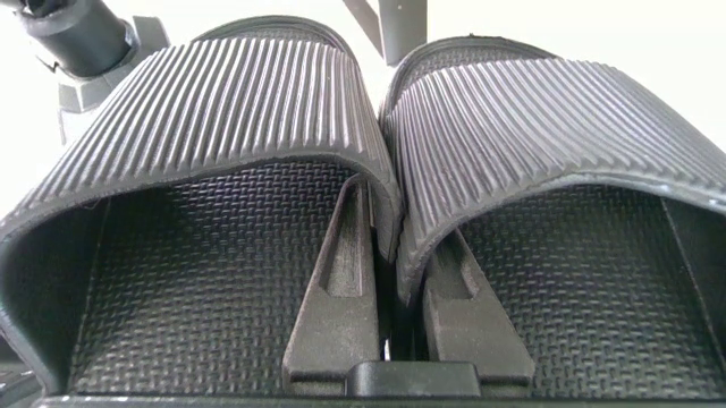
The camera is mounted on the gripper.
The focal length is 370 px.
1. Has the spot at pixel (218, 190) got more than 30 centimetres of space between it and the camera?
no
